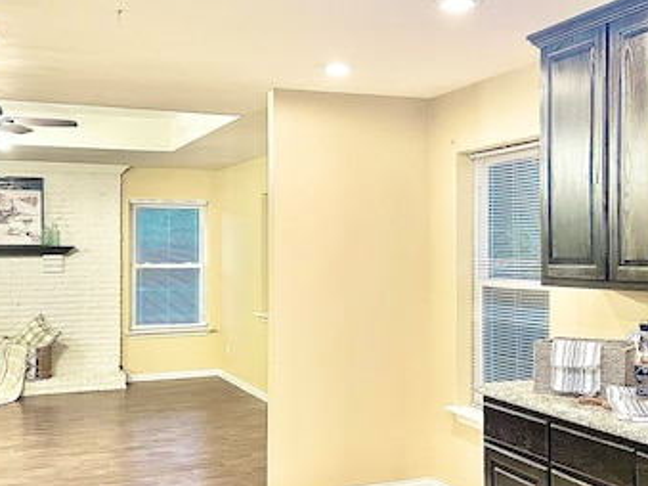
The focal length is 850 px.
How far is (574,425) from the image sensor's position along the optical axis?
2991mm

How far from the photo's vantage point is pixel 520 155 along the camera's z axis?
4563 mm

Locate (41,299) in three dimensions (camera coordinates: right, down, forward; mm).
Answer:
(-3054, 612, 9456)

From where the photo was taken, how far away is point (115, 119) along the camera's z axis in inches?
332

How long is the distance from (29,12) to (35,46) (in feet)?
1.91

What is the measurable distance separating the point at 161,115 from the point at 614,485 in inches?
257

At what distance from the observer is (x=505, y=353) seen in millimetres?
4720

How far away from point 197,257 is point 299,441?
5.41m

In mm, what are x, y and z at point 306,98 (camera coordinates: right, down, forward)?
(-96, -836, 4966)

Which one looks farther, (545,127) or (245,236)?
(245,236)

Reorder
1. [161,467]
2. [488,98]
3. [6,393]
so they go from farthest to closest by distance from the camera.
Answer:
[6,393], [161,467], [488,98]

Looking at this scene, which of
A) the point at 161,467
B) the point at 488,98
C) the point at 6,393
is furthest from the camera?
the point at 6,393

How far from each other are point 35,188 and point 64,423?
293 centimetres

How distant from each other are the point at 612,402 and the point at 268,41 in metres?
2.09

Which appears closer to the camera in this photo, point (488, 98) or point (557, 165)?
point (557, 165)

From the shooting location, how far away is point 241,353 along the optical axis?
936 cm

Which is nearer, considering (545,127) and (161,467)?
(545,127)

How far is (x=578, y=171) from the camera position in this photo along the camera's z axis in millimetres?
3414

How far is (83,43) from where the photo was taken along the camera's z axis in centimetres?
383

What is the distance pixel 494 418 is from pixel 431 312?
5.90 ft

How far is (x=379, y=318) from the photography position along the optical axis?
16.9ft

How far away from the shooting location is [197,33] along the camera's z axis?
11.9 feet

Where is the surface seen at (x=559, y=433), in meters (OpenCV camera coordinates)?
(0.86, 0.70, 3.08)
